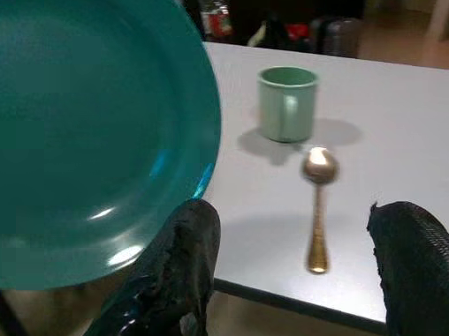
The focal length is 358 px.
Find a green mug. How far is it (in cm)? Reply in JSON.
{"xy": [289, 103], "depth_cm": 43.7}
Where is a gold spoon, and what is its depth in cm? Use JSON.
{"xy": [317, 214], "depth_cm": 35.5}
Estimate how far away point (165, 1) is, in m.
0.214
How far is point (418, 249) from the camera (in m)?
0.074
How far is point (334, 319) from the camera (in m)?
0.276
